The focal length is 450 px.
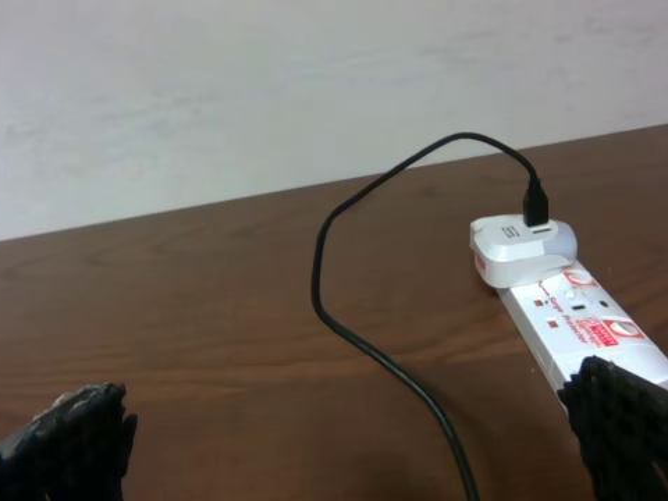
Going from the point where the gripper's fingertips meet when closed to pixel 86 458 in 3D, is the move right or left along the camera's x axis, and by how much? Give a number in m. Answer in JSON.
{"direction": "left", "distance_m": 0.043}

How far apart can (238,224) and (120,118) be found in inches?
8.10

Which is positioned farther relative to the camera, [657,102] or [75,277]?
[657,102]

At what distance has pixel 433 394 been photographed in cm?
29.6

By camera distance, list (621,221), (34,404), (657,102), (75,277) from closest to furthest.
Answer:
(34,404) → (621,221) → (75,277) → (657,102)

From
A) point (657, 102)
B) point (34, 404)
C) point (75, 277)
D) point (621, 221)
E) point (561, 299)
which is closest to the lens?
point (561, 299)

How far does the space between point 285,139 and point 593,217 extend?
36.6 centimetres

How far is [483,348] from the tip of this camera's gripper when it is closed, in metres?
0.25

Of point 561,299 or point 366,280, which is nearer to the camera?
point 561,299

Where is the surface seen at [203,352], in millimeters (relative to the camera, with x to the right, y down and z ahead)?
(-107, 84, 371)

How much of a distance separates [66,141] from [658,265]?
66.9 centimetres

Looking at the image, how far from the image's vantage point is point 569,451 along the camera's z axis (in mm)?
247

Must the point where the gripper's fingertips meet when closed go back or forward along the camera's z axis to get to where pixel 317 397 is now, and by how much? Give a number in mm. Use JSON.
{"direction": "forward", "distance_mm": 215}

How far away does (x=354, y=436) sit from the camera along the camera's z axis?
280 millimetres

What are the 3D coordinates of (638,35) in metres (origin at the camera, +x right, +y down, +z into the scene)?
(0.360, -0.254, 0.530)

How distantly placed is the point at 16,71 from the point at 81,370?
1.304 ft

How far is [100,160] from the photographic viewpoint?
1.961ft

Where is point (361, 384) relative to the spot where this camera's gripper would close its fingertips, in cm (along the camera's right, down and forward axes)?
(2.0, 5.9, 21.8)

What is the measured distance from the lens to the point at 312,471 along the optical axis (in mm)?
264

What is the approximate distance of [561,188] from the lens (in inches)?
19.53

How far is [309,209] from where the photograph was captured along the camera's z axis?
1.849 feet

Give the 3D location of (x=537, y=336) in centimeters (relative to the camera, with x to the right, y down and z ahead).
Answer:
(13.3, 5.6, 29.5)

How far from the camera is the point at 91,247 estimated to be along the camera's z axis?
585 mm

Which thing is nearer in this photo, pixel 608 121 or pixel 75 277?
pixel 75 277

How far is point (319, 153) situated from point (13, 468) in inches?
22.00

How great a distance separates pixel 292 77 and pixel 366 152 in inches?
5.25

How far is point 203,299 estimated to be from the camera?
1.432 ft
